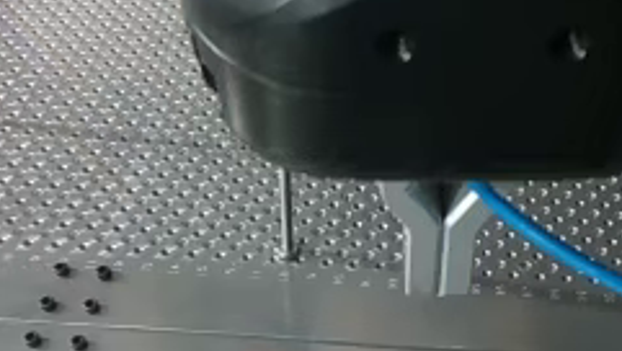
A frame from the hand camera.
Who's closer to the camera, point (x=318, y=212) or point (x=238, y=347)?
point (x=238, y=347)
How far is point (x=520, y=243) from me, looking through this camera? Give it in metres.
0.60 metres
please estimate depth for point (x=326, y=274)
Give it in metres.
0.58 metres
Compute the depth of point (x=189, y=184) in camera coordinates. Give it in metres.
0.64 metres
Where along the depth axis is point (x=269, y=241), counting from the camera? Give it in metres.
0.60 metres
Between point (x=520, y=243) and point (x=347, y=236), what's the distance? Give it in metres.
0.13 metres
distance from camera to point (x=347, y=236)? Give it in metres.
0.60 metres
